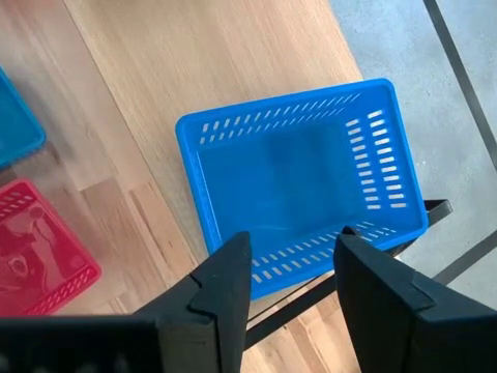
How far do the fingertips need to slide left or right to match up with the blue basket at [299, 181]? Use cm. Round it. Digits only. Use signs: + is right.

+2

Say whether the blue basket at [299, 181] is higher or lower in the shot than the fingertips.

higher

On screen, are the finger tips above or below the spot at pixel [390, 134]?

below

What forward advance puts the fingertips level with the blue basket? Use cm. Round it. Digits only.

16

